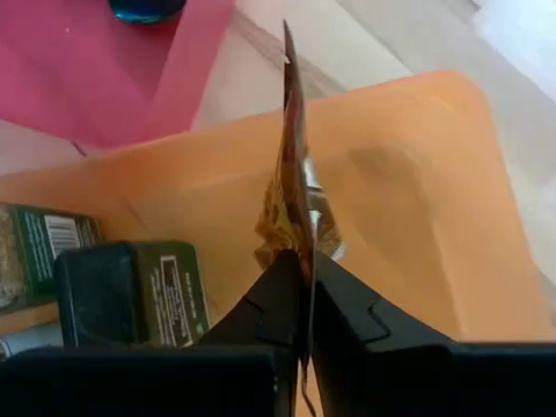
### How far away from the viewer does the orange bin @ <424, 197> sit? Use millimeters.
The camera is 212 millimeters from the orange bin @ <424, 197>.

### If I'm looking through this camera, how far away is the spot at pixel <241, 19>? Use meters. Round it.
Roughly 0.23 meters from the viewpoint.

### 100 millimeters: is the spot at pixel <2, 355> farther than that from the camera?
Yes.

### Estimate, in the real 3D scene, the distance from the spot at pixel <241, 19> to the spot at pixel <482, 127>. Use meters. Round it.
Close to 0.16 meters.

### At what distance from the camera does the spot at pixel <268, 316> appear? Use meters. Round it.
The depth is 0.07 meters.

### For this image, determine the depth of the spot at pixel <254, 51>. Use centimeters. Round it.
I'd say 23 centimeters.

